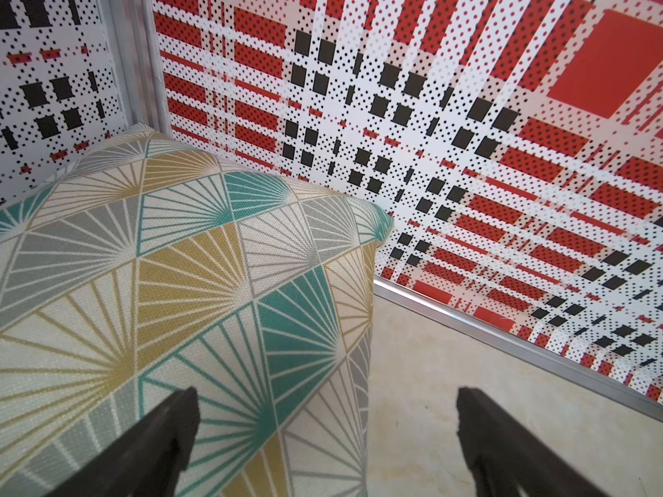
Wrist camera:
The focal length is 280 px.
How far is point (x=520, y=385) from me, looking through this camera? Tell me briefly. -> The estimated depth of point (x=520, y=385) from the camera is 16.3 inches.
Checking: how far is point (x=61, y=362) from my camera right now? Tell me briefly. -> The camera sees point (x=61, y=362) at a depth of 5.7 inches.
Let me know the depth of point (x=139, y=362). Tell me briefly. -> From the viewpoint of this photo, point (x=139, y=362) is 6.0 inches away.
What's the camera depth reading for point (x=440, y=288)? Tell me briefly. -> Measured from the camera, point (x=440, y=288) is 20.1 inches away.
